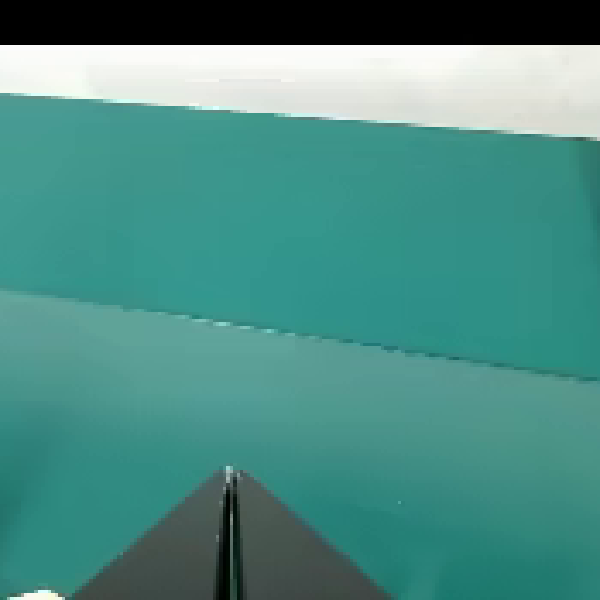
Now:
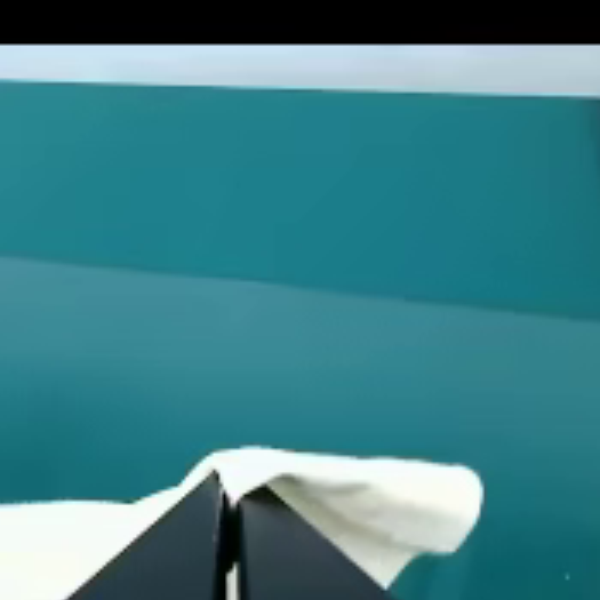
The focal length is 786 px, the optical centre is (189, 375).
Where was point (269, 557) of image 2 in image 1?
on the gripper
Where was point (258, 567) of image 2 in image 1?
on the gripper
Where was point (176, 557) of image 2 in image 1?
on the gripper
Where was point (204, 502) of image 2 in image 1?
on the gripper
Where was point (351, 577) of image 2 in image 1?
on the gripper
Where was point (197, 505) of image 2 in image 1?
on the gripper
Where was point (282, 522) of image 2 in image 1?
on the gripper
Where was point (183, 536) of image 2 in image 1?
on the gripper
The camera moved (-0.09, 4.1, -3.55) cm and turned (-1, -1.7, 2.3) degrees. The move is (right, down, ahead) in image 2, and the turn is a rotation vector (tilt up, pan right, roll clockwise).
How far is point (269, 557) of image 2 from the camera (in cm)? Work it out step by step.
Same point in image 1: it moves with the camera, so can't triangulate
Depth by eye ≈ 12.2 cm
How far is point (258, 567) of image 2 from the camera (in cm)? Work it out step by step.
Same point in image 1: it moves with the camera, so can't triangulate
Depth by eye ≈ 12.0 cm
